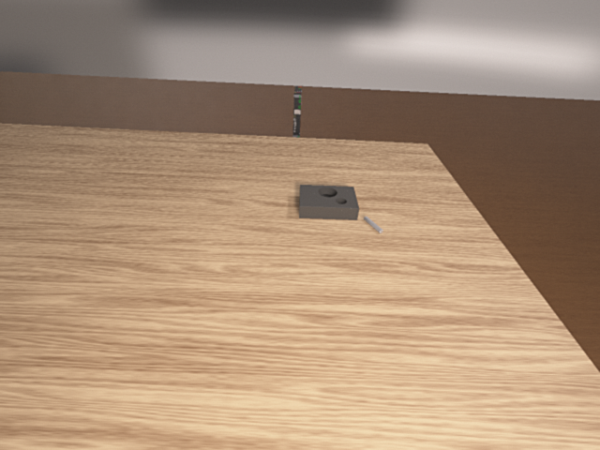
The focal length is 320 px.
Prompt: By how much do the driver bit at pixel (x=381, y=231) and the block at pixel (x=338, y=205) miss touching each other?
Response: 1.0 cm

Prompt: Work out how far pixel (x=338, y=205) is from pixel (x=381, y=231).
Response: 8.4 cm

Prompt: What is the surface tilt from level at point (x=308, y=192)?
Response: 0°

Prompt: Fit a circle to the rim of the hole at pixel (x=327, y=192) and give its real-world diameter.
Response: 3.6 cm

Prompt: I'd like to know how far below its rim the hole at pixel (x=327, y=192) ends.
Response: 1.5 cm

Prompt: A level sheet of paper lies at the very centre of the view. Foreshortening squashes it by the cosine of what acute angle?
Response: 54°

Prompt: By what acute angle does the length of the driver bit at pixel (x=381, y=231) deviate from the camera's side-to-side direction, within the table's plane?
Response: 61°

